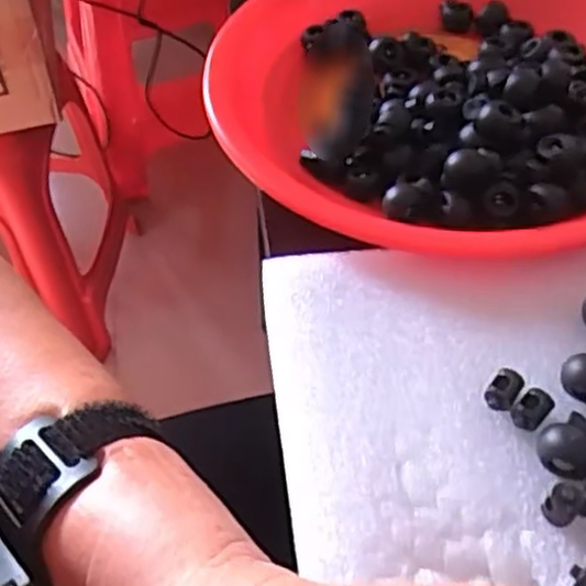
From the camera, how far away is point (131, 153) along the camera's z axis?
126.8 centimetres

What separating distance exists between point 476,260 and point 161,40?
0.866 meters

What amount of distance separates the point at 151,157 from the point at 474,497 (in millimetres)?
1123

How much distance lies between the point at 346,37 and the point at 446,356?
0.195m

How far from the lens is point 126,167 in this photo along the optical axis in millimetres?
1274

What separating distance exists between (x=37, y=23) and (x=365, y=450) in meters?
0.628

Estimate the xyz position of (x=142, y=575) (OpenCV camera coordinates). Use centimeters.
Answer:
(-4.0, 7.4, 21.1)

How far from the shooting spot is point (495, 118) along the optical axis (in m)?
0.338

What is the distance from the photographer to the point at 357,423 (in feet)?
0.925

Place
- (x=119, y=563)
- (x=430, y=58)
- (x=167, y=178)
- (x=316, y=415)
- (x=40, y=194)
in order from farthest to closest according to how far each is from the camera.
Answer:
1. (x=167, y=178)
2. (x=40, y=194)
3. (x=430, y=58)
4. (x=316, y=415)
5. (x=119, y=563)

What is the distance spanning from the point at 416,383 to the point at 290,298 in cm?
5.9

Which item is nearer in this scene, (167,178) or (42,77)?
(42,77)

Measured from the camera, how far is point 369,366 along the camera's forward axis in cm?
29.4

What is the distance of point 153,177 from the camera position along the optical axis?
4.291 feet

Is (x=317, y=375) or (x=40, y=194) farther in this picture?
(x=40, y=194)

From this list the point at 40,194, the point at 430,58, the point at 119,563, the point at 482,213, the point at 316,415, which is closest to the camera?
the point at 119,563

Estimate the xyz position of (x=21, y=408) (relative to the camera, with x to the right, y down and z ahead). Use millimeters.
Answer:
(-95, 40, 266)

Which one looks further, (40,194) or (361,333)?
(40,194)

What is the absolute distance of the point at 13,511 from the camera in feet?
0.784

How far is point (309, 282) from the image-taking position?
1.045 ft

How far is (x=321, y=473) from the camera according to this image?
0.272m

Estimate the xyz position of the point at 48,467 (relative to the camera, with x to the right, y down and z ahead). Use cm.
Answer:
(-7.6, 5.4, 24.1)

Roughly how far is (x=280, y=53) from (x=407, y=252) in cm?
16.2
